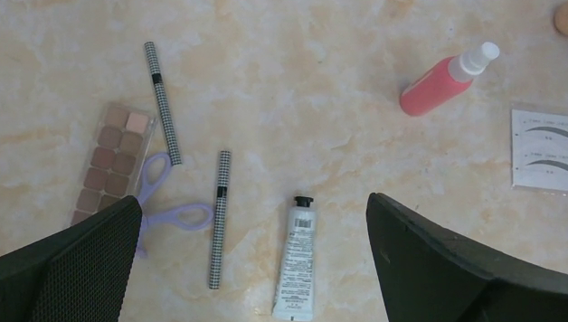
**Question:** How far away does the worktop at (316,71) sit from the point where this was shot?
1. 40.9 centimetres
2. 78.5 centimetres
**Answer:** 1

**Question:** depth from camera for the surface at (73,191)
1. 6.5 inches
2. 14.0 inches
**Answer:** 2

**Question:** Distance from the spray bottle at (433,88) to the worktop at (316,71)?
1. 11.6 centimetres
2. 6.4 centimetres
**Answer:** 1

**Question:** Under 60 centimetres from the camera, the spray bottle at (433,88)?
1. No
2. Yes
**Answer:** 2

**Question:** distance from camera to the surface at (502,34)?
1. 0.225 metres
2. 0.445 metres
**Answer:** 2

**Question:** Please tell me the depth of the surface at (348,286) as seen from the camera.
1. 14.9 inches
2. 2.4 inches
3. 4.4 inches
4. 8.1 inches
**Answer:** 1

